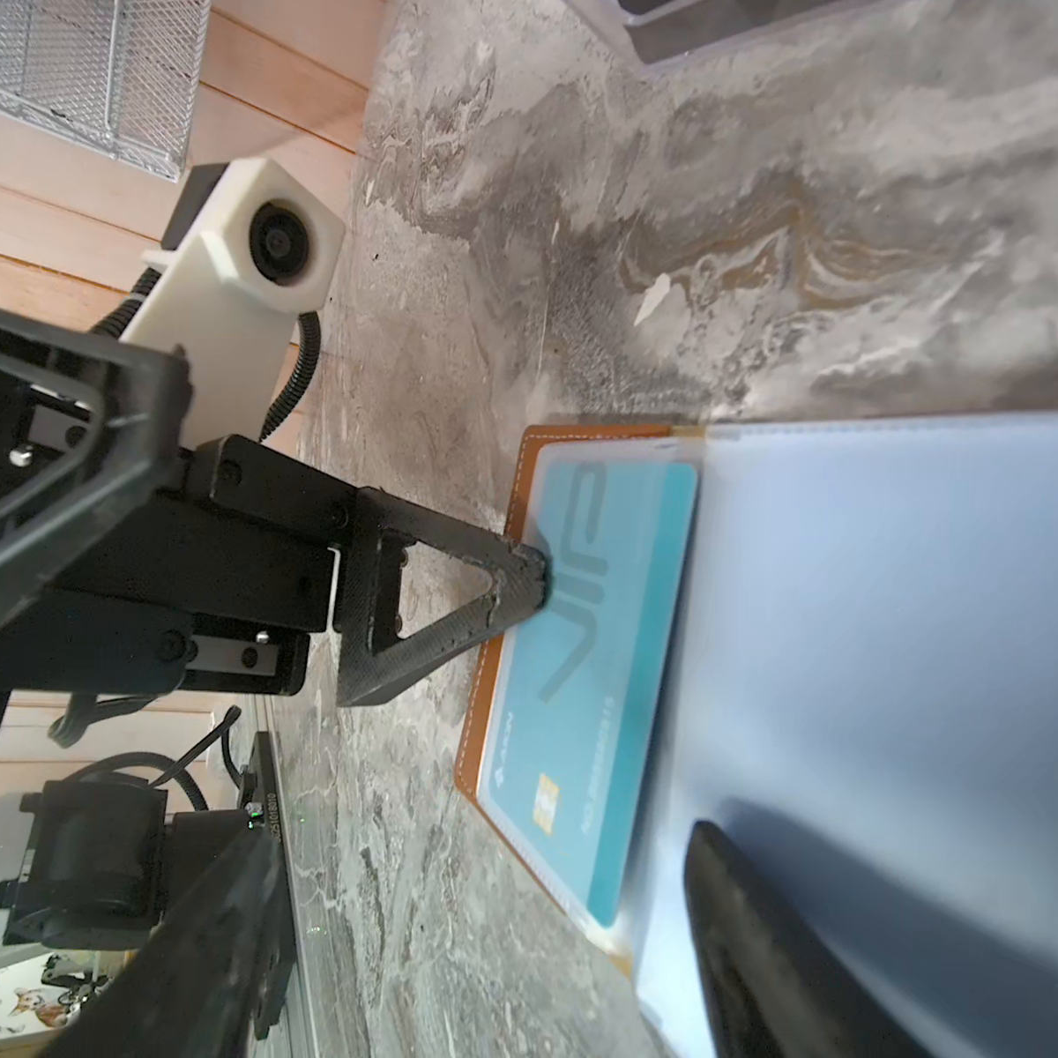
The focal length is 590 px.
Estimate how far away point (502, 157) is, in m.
0.239
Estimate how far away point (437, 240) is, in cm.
29.6
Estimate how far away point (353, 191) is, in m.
0.513
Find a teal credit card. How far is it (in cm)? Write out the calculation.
Pixel: (595, 659)
Edge pixels: (542, 876), (621, 462)
Apparent size = √((621 − 542)² + (876 − 462)²) = 421 px
Real size ≈ 8.9 cm
Depth = focal length × real size / apparent size = 590 × 8.9 / 421 = 12.5 cm
